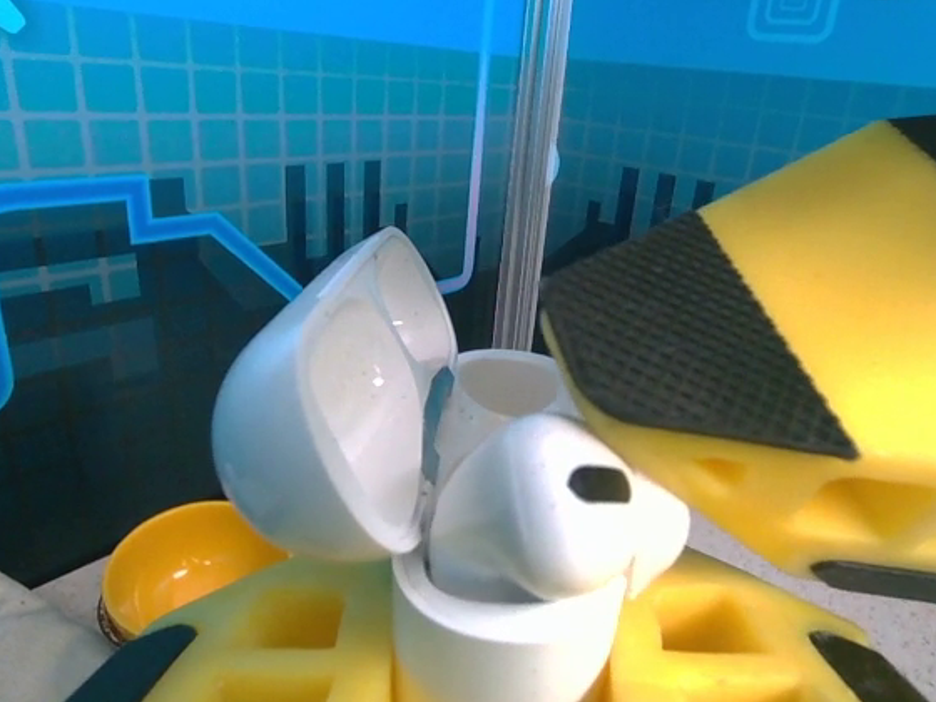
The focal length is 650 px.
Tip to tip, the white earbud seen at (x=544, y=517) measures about 0.9 in.
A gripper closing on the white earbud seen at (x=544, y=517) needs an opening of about 0.6 in.
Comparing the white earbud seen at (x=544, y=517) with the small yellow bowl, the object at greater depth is the small yellow bowl.
